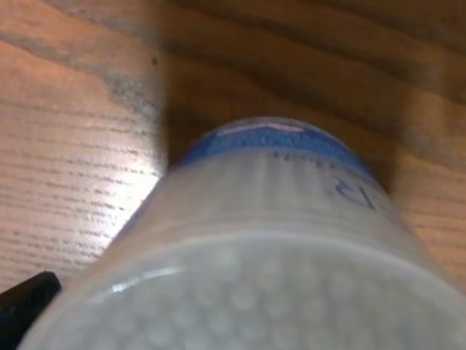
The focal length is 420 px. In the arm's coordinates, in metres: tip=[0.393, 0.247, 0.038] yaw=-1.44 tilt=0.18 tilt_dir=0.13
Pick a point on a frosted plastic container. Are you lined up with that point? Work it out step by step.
Frosted plastic container: pixel (266, 288)
Where the gripper would land: (264, 229)
Gap right in the image ≈ 0.000 m
Gap up in the image ≈ 0.026 m (measured in the arm's xy plane; from this camera angle, the point appears below the landing spot)
Image right, in the arm's axes = (cos(yaw), sin(yaw)) = (cos(-1.44), sin(-1.44)) = (0.130, -0.991)
Image up, in the arm's axes = (-sin(yaw), cos(yaw)) = (0.991, 0.130)
Move = gap right · image right + gap up · image up = 0.000 · (0.130, -0.991) + 0.026 · (0.991, 0.130) = (0.026, 0.003) m
New position = tip + move = (0.393, 0.247) + (0.026, 0.003) = (0.419, 0.250) m
Distance to move = √(0.026² + 0.003²) = 0.026 m
Lined up (within 0.02 m)? 0.026 ≥ 0.02, so no
